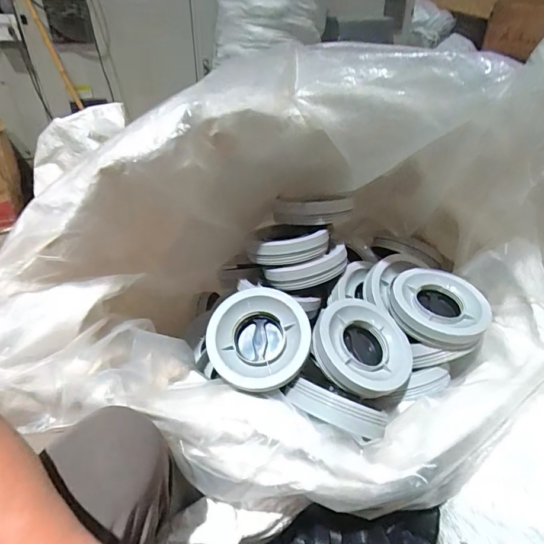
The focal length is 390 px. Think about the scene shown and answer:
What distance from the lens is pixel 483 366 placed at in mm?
552

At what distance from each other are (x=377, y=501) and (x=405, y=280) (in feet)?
0.956

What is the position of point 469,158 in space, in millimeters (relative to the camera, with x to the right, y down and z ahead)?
(250, -144, 494)

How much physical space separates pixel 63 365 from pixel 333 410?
30.5cm

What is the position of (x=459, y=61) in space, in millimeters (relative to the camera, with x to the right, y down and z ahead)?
(189, -212, 393)

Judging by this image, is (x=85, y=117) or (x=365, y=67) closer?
(x=365, y=67)

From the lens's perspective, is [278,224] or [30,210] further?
[278,224]

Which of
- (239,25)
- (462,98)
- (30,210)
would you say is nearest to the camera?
(462,98)

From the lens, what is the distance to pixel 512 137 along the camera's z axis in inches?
17.89

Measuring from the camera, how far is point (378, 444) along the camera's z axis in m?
0.440

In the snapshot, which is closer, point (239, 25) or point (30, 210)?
point (30, 210)

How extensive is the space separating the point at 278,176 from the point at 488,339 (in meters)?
0.396

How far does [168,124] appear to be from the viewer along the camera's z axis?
15.86 inches

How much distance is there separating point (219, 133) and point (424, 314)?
1.176 feet

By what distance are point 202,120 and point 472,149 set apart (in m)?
0.329

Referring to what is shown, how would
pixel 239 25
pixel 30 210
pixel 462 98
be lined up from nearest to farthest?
pixel 462 98 → pixel 30 210 → pixel 239 25

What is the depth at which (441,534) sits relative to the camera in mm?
453

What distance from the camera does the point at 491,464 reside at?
0.459 metres

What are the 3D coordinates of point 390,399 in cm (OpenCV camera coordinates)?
(16.2, 17.4, 53.3)

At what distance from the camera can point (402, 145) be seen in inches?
18.28

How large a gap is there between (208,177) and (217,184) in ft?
0.082

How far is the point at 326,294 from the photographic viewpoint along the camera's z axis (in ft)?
1.946

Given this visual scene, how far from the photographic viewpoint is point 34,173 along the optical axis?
159.9cm
